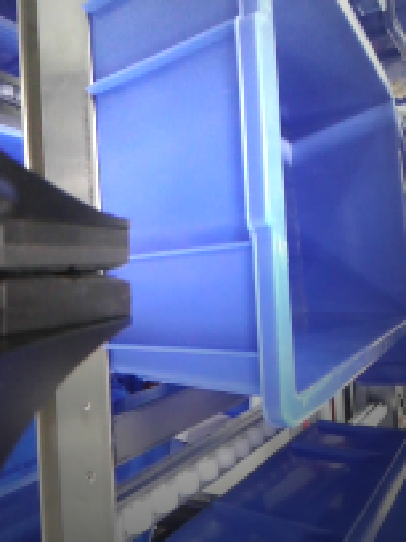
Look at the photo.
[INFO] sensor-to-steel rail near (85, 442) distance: 34.8 centimetres.
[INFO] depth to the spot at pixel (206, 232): 27.6 centimetres.
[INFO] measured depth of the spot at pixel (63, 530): 35.5 centimetres.
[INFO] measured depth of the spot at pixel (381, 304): 63.4 centimetres.
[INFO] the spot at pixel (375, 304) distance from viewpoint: 63.8 centimetres.
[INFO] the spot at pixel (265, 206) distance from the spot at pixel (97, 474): 25.3 centimetres.
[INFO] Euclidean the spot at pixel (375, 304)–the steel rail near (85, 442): 47.0 centimetres.
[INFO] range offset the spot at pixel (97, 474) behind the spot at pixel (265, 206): 10.2 centimetres.
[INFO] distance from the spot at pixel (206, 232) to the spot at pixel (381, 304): 45.4 centimetres.
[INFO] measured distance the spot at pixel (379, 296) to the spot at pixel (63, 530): 50.7 centimetres.
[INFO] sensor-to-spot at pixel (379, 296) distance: 63.6 centimetres.
